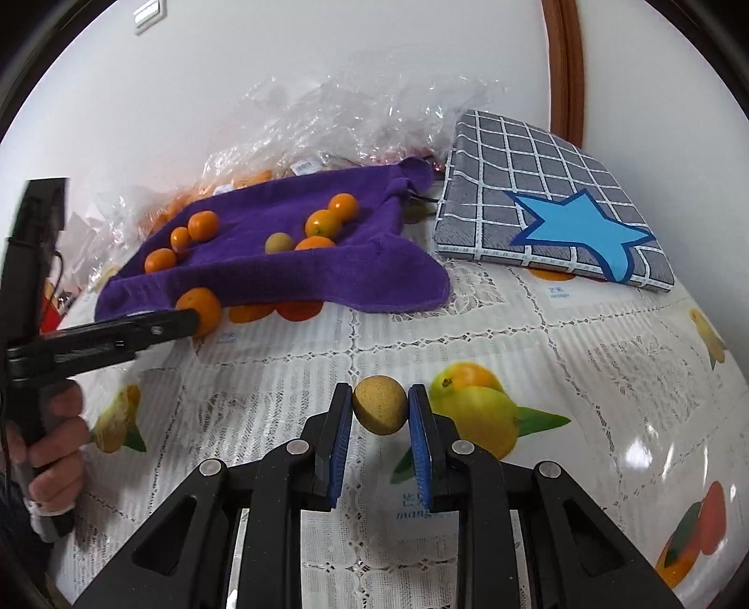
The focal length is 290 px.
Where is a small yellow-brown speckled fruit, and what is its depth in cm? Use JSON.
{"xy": [380, 402], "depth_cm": 11.1}
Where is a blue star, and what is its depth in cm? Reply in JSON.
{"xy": [576, 220], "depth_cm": 21.8}
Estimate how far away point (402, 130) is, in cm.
32.9
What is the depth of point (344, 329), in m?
0.186
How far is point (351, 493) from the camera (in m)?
0.110
